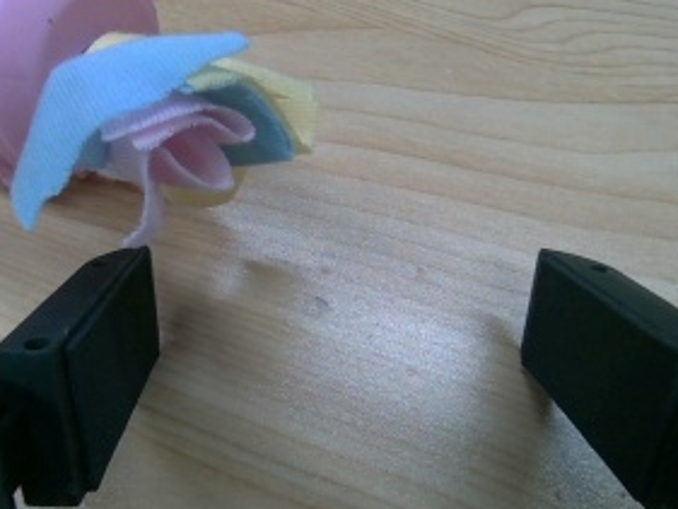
Q1. Give the depth of the surface at x=133, y=288 relative to the camera. Give it in cm. Round it.
A1. 8 centimeters

Q2. Give the depth of the surface at x=500, y=500 relative to the camera. Give it in cm. Round it.
A2. 9 centimeters

Q3. Give the depth of the surface at x=471, y=350 relative to the camera. Give it in cm. Round it.
A3. 10 centimeters

Q4. Give the depth of the surface at x=121, y=203 relative to the camera. Give it in cm. Round it.
A4. 12 centimeters

Q5. Give the depth of the surface at x=367, y=242 relative to the camera. Give it in cm. Round it.
A5. 11 centimeters

Q6. Give the depth of the surface at x=652, y=358 relative to the camera. Give it in cm. Round it.
A6. 7 centimeters

Q7. distance camera the surface at x=334, y=406
Give it in cm. Round it.
A7. 10 centimeters

